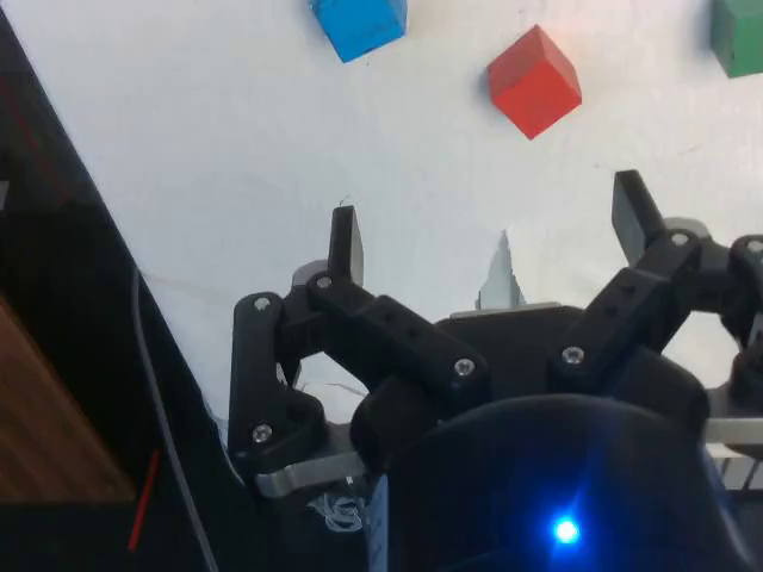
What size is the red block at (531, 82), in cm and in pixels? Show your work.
Real size ≈ 6.8 cm
Edges: (504, 50), (560, 117)
Size in pixels = sqrt((560 - 504)^2 + (117 - 50)^2) = 87 px
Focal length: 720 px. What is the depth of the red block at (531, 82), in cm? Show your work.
Distance from the camera = focal length * real size / size in pixels = 720 * 6.8 / 87 = 56.3 cm
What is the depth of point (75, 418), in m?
1.029
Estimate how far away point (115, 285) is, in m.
1.468
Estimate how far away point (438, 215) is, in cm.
67.9
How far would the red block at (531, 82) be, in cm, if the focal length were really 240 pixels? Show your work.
Distance from the camera = focal length * real size / size in pixels = 240 * 6.8 / 87 = 18.8 cm
